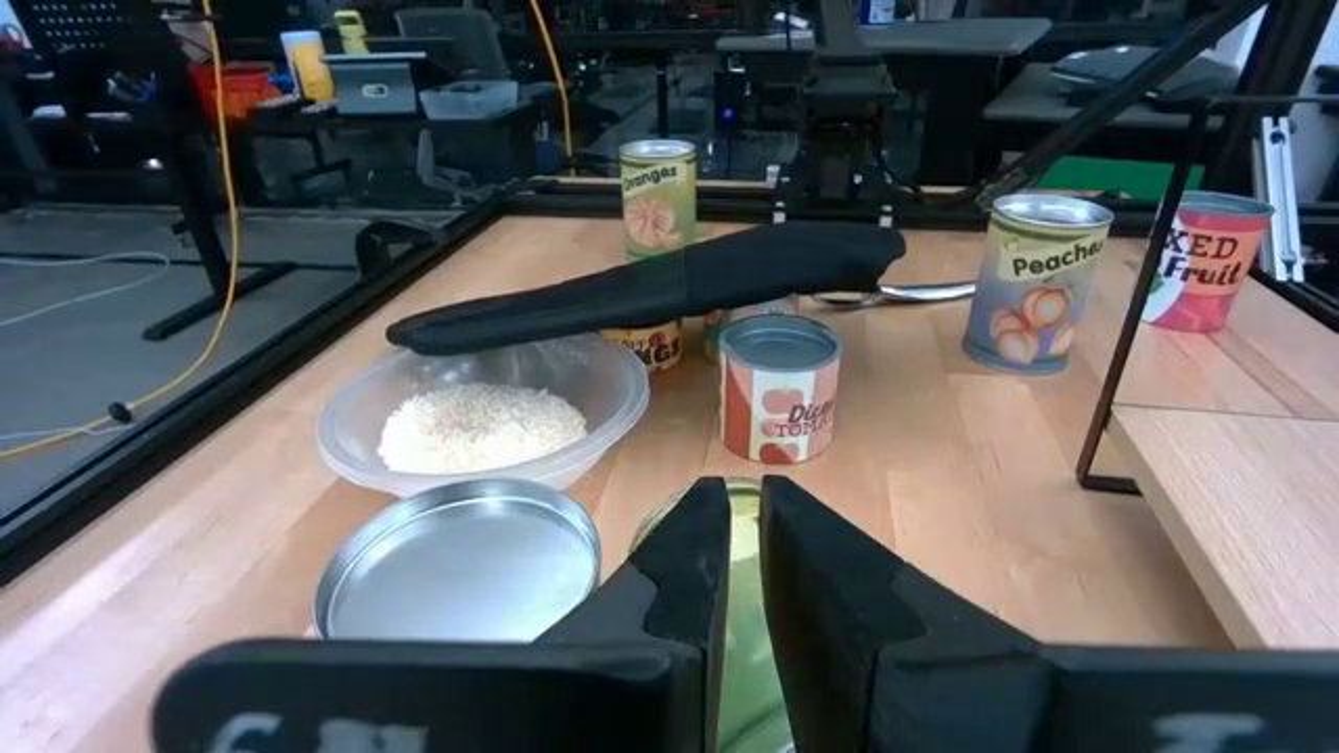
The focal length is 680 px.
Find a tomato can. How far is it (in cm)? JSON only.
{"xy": [779, 348], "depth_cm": 34.5}
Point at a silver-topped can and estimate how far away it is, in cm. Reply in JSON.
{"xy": [1049, 226], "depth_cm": 38.8}
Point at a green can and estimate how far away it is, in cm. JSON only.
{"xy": [657, 160], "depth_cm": 49.2}
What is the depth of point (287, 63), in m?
2.142
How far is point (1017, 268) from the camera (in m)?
0.406
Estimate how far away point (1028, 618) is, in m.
0.268
